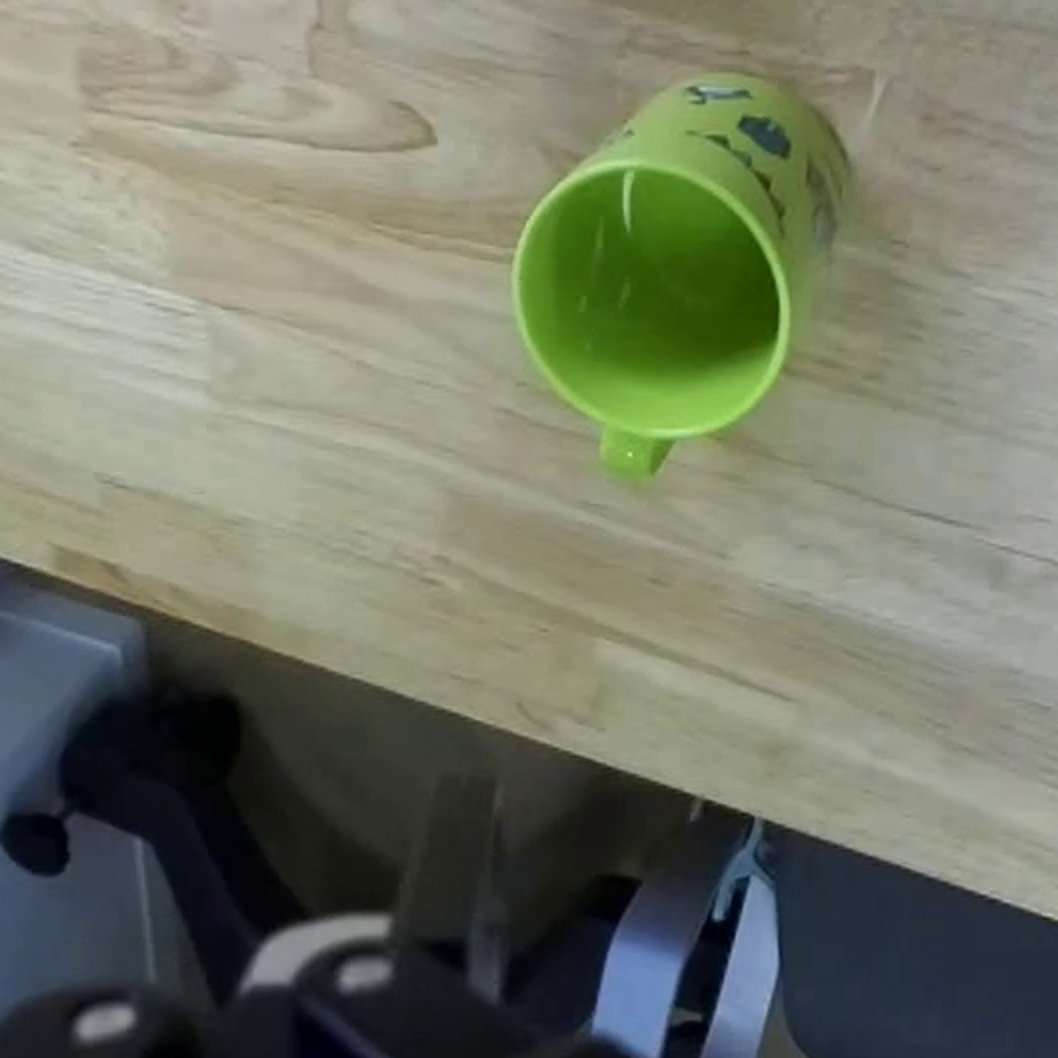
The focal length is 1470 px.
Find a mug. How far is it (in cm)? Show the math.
Location: (655, 307)
Edge pixels: (552, 388), (838, 132)
Size in pixels = sqrt((838 - 552)^2 + (388 - 132)^2) = 384 px
True size: about 12.5 cm
Distance from the camera = focal length * true size / size in pixels = 1470 * 12.5 / 384 = 47.9 cm
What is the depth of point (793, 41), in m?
0.463
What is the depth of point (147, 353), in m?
0.619
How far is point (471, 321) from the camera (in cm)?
56.0
